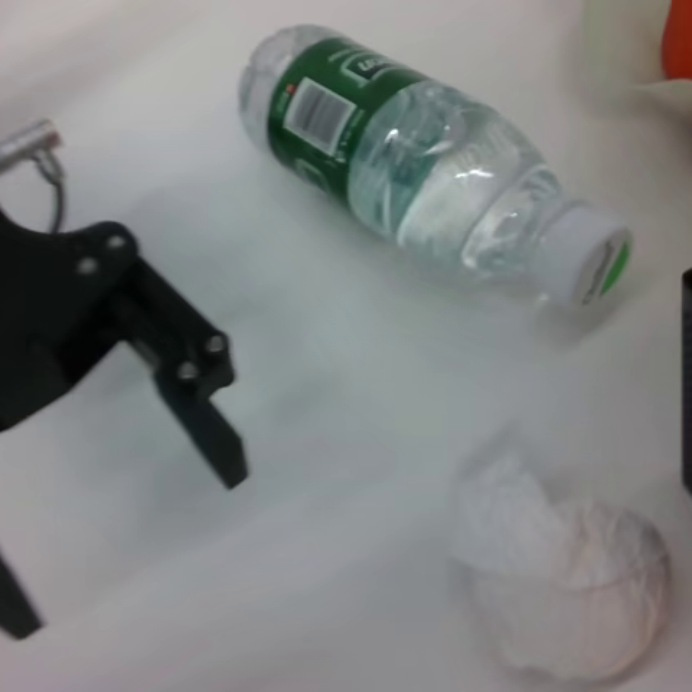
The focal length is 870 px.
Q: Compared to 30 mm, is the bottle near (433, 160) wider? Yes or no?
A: Yes
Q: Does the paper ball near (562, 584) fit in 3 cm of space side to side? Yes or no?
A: No
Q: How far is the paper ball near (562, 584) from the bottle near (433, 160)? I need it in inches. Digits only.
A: 5.8
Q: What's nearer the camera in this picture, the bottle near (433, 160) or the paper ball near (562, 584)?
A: paper ball
